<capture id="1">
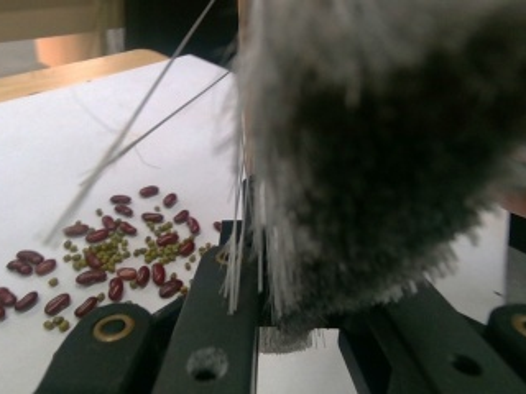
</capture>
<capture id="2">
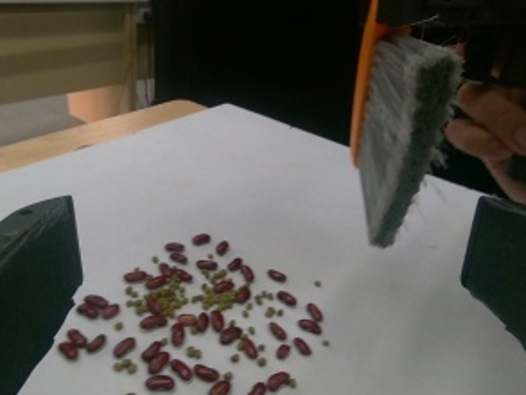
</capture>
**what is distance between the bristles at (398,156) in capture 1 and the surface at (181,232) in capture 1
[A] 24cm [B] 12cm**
A

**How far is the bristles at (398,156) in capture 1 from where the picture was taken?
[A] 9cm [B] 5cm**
B

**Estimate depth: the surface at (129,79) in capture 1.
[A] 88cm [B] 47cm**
B

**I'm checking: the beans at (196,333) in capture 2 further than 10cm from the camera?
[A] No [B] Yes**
B

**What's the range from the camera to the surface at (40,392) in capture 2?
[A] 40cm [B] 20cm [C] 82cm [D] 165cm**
B

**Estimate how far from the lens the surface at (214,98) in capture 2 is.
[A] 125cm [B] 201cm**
A

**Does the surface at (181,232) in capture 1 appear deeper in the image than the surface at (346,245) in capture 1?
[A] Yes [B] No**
A

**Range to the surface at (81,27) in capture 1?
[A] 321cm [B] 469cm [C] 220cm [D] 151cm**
D

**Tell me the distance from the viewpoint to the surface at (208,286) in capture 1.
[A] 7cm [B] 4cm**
A

